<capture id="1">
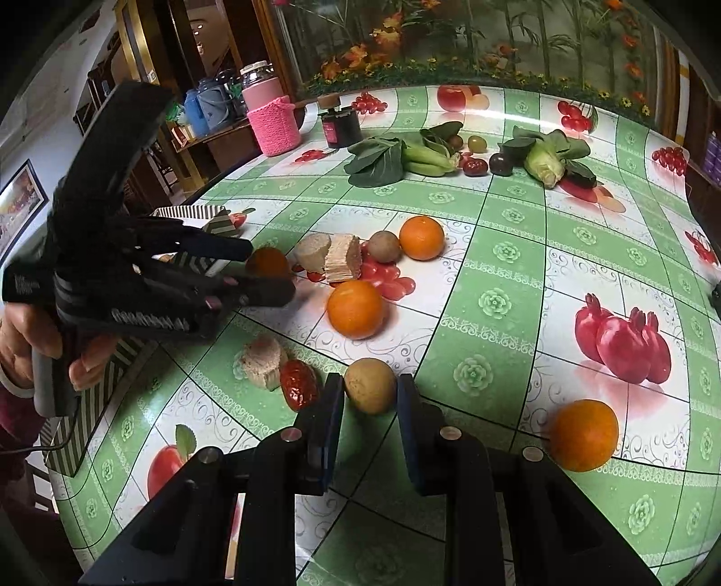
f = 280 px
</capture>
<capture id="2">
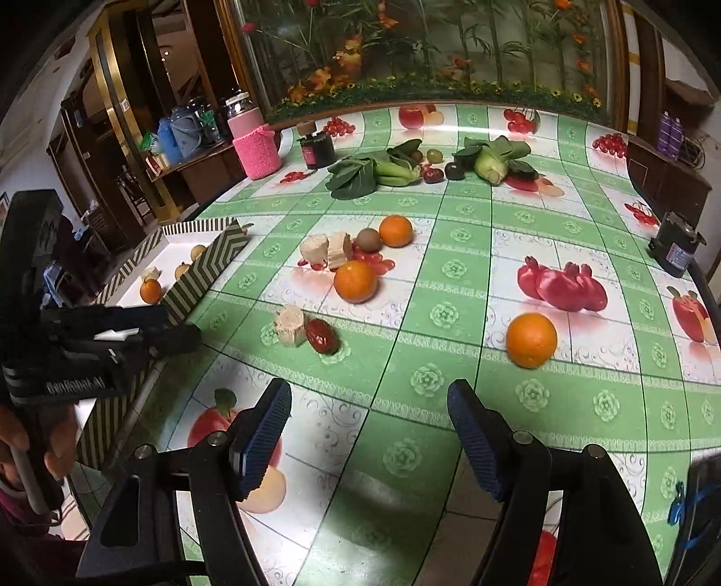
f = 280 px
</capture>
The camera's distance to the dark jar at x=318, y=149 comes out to 41.6 cm.
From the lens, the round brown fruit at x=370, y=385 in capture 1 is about 10.9 cm away.
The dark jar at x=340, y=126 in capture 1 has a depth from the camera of 34.5 cm.
